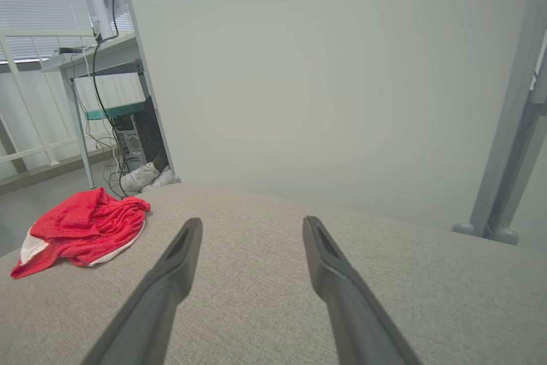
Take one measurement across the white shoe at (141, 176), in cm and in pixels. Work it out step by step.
True size ~ 19.2 cm
Edge pixels: (122, 188), (156, 169)
Size in the image = sqrt((156 - 122)**2 + (188 - 169)**2) = 39 px
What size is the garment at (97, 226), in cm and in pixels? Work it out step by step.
True size ~ 18.3 cm
Edge pixels: (23, 242), (145, 216)
Size in the image = sqrt((145 - 23)**2 + (242 - 216)**2) = 125 px
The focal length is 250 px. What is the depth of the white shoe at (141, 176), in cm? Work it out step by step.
Depth = focal length * true size / size in the image = 250 * 19.2 / 39 = 123.1 cm
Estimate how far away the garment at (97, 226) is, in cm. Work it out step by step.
Depth = focal length * true size / size in the image = 250 * 18.3 / 125 = 36.6 cm
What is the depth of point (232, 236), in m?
0.34
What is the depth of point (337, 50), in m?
0.53
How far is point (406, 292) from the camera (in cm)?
22.1
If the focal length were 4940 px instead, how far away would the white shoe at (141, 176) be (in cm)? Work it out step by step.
Depth = focal length * true size / size in the image = 4940 * 19.2 / 39 = 2432.0 cm
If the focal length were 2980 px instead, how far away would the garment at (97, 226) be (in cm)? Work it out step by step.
Depth = focal length * true size / size in the image = 2980 * 18.3 / 125 = 436.3 cm
